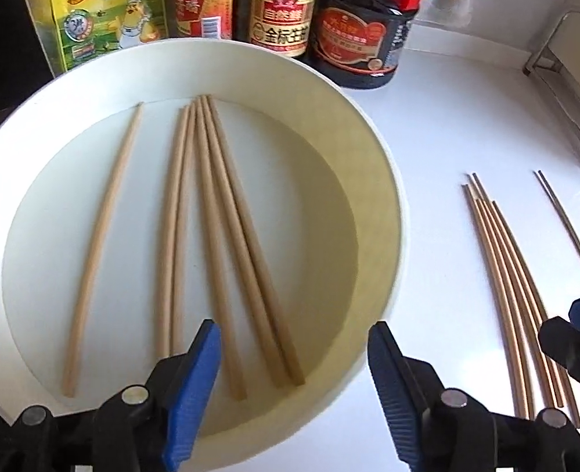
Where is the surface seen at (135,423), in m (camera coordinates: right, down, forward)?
(-0.035, 0.042, 0.067)

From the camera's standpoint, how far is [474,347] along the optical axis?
0.24 meters

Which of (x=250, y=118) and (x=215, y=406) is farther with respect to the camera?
(x=250, y=118)

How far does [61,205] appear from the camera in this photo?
8.92 inches

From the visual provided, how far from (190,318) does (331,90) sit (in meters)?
0.17

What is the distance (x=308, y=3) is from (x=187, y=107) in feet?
0.49

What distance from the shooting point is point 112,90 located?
0.828 ft

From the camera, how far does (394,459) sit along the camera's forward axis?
7.67 inches

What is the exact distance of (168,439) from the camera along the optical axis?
0.07 metres

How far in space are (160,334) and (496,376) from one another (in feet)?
0.80

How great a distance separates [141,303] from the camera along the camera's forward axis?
20.2cm

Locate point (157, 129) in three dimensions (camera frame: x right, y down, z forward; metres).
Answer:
(-0.108, -0.087, 0.266)

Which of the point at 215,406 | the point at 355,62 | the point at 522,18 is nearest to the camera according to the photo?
the point at 215,406

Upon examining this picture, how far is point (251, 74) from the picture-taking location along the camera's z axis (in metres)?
0.26

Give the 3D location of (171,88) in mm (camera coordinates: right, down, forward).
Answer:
(-101, -126, 273)

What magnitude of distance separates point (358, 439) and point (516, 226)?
0.24 m

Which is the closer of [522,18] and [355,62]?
[355,62]

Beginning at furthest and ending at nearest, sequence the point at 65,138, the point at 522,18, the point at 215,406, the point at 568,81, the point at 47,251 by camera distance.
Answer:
1. the point at 568,81
2. the point at 522,18
3. the point at 65,138
4. the point at 47,251
5. the point at 215,406

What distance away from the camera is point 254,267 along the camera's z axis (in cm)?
22.1

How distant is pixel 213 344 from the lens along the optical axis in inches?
4.31

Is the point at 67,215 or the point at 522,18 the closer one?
the point at 67,215

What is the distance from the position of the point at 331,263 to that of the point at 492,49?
0.45 meters

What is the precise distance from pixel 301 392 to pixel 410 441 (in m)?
0.12
